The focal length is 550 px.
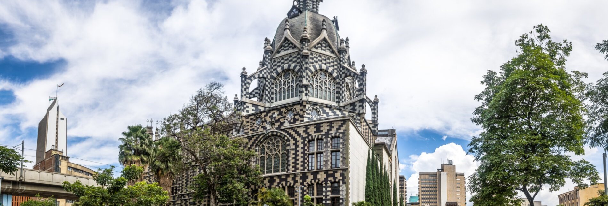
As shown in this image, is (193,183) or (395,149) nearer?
(193,183)

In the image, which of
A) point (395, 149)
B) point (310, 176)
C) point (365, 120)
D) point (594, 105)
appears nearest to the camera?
point (594, 105)

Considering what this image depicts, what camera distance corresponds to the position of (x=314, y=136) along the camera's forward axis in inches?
1818

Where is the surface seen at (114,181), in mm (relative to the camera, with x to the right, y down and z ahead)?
(-11753, 4868, 34188)

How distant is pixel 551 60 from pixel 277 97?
3062 cm

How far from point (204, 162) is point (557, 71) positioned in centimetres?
2701

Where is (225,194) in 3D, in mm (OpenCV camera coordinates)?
(-6317, 7355, 44094)

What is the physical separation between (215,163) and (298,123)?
350 inches

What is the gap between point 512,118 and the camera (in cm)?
3622

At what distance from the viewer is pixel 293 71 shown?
195ft

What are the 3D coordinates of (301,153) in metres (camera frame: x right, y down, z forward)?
(-0.18, 4.24, 46.44)

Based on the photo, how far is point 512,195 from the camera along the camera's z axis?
34.2 metres

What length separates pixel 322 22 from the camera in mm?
60969

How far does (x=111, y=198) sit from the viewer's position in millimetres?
34188

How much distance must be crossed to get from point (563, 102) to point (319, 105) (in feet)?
80.2

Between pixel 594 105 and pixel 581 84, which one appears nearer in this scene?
pixel 594 105

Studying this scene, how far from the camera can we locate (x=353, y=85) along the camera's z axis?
62.3 meters

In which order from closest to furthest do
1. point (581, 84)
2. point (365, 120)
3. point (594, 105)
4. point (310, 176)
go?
point (594, 105)
point (581, 84)
point (310, 176)
point (365, 120)

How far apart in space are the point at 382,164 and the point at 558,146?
25.4 m

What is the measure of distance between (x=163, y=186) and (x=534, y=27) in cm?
3397

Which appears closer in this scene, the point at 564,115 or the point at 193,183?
the point at 564,115

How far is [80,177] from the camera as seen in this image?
44.7m

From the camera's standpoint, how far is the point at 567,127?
110ft
